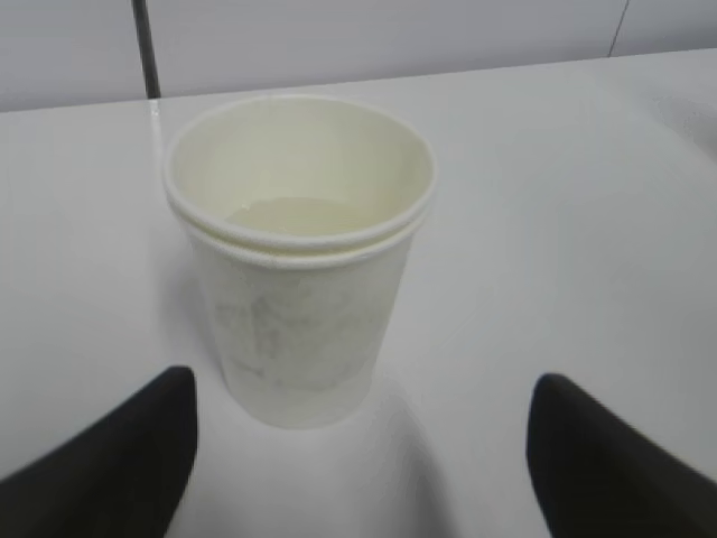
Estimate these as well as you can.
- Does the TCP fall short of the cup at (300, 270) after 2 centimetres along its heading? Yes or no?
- no
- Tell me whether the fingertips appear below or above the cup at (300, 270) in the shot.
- below
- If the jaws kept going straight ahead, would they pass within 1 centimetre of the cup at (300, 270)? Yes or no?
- no
